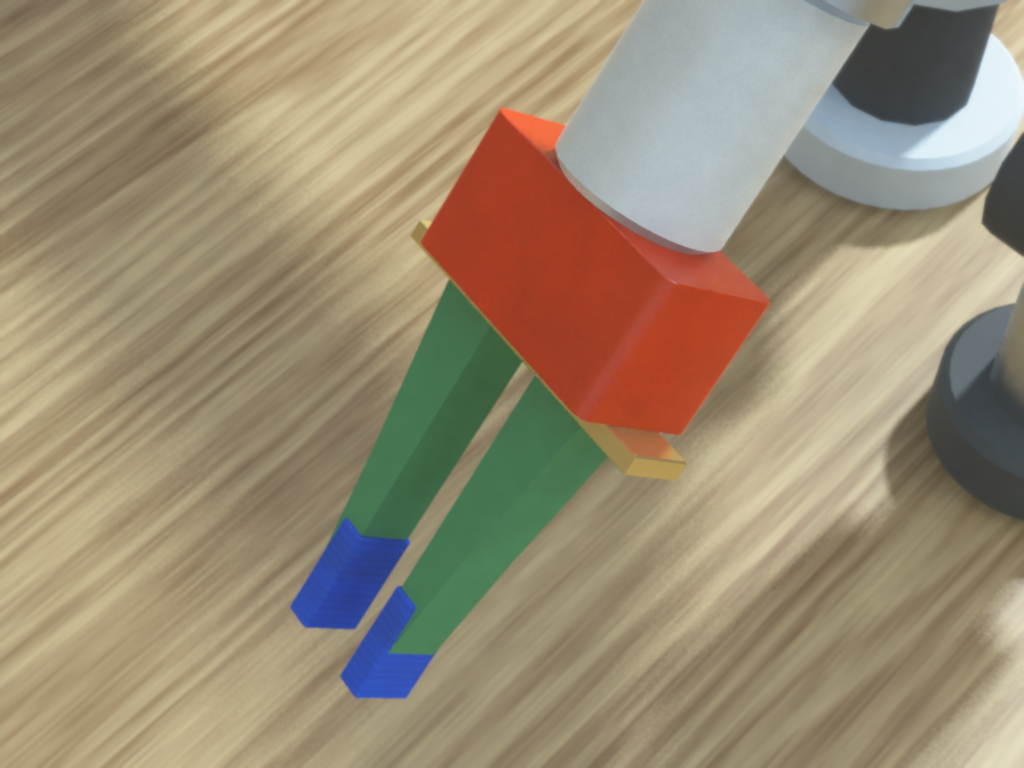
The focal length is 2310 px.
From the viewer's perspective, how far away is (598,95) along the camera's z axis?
21.77 inches

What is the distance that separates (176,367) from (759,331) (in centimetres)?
26.2

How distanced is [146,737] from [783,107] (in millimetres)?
460

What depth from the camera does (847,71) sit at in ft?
3.56

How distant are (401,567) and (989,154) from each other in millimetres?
352

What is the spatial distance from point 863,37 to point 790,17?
55.0cm

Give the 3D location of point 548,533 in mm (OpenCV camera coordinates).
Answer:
(15, 63, 972)

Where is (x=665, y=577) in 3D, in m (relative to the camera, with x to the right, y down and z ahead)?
(0.064, 0.081, 0.962)

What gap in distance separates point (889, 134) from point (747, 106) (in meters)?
0.56

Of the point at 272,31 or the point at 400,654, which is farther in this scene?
the point at 272,31

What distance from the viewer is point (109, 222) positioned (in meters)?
1.06

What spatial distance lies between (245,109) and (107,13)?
96mm

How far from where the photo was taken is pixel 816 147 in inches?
42.89

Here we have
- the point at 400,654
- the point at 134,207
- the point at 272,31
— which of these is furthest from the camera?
the point at 272,31

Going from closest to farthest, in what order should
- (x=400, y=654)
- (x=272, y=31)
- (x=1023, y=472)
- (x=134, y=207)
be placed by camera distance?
1. (x=400, y=654)
2. (x=1023, y=472)
3. (x=134, y=207)
4. (x=272, y=31)

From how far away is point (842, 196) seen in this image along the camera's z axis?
3.608ft

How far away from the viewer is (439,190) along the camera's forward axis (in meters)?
1.09

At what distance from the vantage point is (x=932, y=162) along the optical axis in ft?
3.53

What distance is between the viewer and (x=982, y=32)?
3.467 feet

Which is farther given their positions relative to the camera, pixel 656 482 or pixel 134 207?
pixel 134 207

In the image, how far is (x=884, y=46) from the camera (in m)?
1.06

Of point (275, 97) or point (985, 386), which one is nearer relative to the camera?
point (985, 386)

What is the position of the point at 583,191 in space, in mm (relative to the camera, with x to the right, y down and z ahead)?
(17, -46, 554)
